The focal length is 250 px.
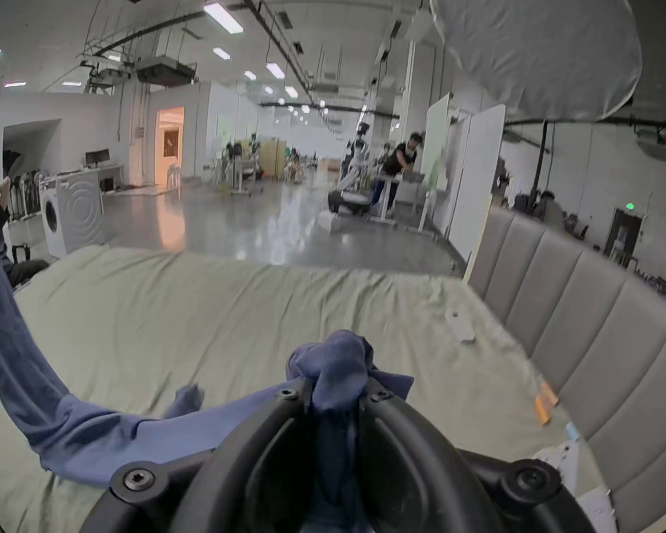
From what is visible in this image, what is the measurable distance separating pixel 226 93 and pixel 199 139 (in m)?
1.66

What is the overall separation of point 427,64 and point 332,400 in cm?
664.4

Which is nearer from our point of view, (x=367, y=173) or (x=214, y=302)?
(x=214, y=302)

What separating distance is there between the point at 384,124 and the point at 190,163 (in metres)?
5.46

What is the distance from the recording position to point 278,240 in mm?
2762

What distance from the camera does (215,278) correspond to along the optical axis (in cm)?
81.3

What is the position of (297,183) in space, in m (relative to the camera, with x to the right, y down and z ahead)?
(-0.963, -2.240, 6.512)

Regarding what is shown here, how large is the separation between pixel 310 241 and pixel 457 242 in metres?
1.79

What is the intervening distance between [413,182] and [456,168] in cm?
68.3

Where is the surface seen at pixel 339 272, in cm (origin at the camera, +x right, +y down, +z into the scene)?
(2.5, 2.3, 96.0)

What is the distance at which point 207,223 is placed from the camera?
10.338 feet

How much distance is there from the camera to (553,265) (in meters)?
0.51

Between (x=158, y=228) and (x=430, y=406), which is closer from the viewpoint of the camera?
(x=430, y=406)

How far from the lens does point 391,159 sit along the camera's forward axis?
3834 millimetres

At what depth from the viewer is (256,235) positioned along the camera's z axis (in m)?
2.85

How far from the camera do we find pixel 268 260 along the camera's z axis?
7.236 ft

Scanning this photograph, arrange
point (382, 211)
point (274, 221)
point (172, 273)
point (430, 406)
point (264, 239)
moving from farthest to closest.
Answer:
point (382, 211) > point (274, 221) > point (264, 239) > point (172, 273) > point (430, 406)

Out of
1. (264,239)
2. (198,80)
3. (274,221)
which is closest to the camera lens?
(264,239)

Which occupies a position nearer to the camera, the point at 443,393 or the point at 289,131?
the point at 443,393

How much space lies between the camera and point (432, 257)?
8.992ft

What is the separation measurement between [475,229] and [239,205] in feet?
12.20

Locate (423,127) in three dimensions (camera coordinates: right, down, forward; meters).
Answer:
(2.005, -3.108, 4.877)

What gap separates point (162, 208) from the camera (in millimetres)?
3801
